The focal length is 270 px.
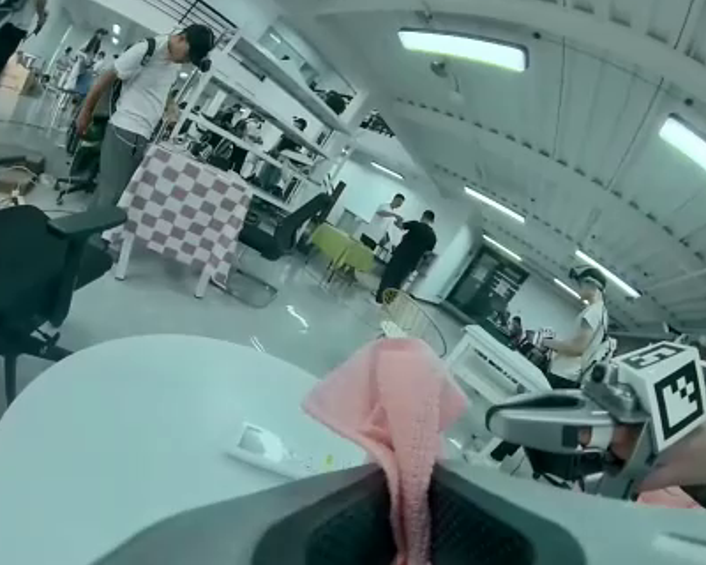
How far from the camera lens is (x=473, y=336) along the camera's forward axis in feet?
4.474

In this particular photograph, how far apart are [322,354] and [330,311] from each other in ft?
2.988

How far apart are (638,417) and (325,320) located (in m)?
2.528

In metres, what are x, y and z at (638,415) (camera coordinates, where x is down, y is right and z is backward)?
(0.092, 0.209, -0.113)

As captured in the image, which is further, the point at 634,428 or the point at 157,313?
the point at 157,313

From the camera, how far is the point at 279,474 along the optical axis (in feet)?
0.829

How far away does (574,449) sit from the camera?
0.437 feet

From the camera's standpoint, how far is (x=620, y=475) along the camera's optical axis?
112 mm

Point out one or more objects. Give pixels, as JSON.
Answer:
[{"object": "remote control", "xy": [269, 451]}, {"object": "cloth", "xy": [399, 436]}]

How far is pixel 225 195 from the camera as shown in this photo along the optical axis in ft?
4.986

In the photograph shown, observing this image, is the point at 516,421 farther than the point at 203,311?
No

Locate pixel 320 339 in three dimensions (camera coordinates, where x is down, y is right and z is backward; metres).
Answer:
(0.462, -0.275, -2.178)

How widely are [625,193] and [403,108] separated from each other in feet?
10.338

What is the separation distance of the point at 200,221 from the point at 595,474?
1837mm

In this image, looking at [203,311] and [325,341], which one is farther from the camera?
[325,341]

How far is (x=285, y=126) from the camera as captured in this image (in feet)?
9.299

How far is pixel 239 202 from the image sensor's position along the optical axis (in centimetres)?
157.4

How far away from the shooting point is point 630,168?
5.500ft
